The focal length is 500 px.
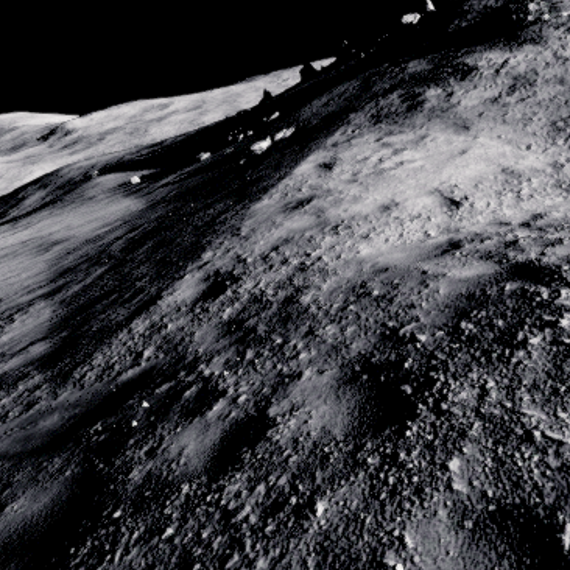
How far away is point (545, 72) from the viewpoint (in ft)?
51.6

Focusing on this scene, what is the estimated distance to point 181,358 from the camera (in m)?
5.27

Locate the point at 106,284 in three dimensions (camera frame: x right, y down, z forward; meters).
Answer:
(-3.12, 0.04, 9.56)

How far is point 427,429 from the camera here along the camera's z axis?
2758 millimetres

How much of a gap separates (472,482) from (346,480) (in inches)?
27.0

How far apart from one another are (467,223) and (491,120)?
7.14 meters

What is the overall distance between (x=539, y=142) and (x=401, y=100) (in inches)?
291

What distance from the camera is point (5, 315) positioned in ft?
32.9

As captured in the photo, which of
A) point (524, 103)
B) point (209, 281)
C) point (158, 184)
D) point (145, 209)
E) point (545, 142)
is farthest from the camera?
point (158, 184)

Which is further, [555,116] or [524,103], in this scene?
[524,103]

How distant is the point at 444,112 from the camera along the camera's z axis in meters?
14.7

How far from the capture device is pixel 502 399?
2752 mm

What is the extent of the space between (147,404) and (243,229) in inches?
203

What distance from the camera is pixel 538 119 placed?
12223 mm

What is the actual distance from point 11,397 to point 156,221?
861 cm

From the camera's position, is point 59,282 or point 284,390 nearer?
point 284,390

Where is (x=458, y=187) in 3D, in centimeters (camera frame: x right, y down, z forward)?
(312, -172, 873)

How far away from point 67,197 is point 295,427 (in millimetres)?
37055

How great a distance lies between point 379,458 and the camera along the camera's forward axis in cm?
268

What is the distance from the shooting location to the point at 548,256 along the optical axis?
189 inches

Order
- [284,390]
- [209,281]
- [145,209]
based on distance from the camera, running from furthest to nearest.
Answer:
[145,209], [209,281], [284,390]

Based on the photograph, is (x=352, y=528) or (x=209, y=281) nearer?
(x=352, y=528)

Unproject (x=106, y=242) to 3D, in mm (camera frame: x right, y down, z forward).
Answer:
(-4486, -1032, 13862)
